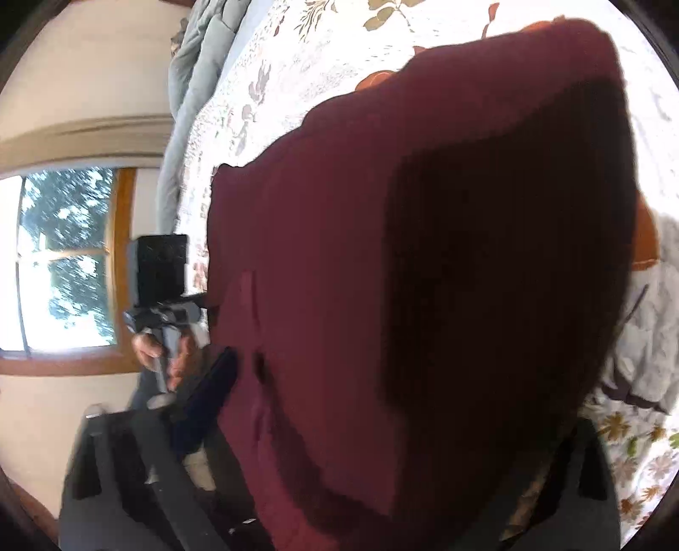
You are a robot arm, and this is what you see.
<question>whether point <177, 173> is farther from the viewer than point <137, 142>
Return a boolean.</question>
<answer>False</answer>
<question>how far is point <162, 154> from point <121, 274> in real life
Use a full sentence.</question>
<answer>The distance separating point <121, 274> and point <162, 154> is roughly 832mm.</answer>
<question>Assess if point <144, 147> is at a larger distance from the camera than point <202, 243>. Return a boolean.</question>
<answer>True</answer>
<question>Let me know the depth of point <162, 154>. Use a full sentence.</question>
<answer>Along the camera's viewing axis, point <162, 154> is 1267mm out.</answer>
<question>Report the depth value at point <121, 274>. Use a full sentence.</question>
<answer>As far as I can tell, point <121, 274> is 1264mm from the camera.</answer>
<question>what depth is point <121, 266> at
Use a full sentence.</question>
<answer>The depth at point <121, 266> is 1260mm.</answer>
